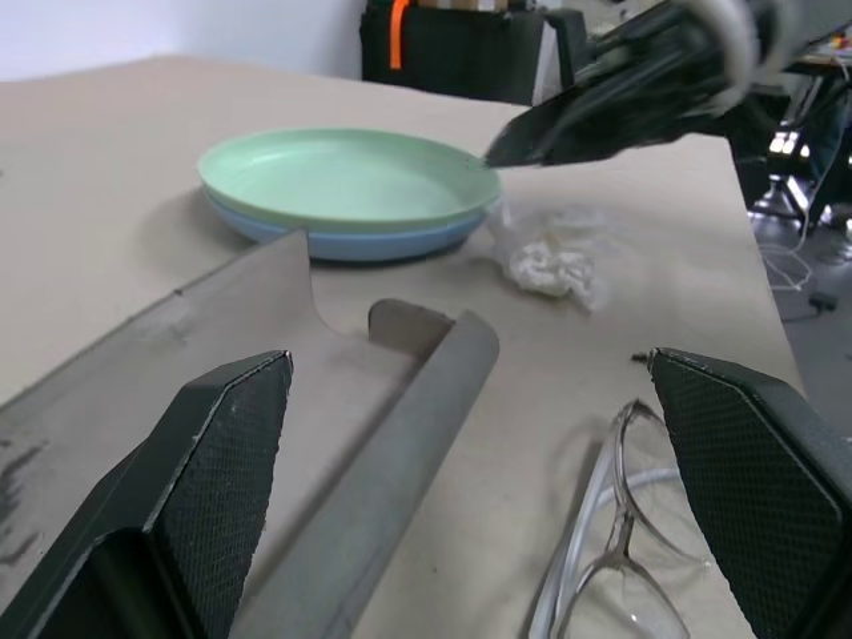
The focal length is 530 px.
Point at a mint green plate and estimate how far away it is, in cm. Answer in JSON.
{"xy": [439, 187], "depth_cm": 37.8}
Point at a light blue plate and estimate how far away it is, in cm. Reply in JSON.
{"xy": [341, 246], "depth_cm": 27.8}
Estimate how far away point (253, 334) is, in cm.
20.8
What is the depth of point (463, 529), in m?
0.166
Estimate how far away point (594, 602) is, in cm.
14.9
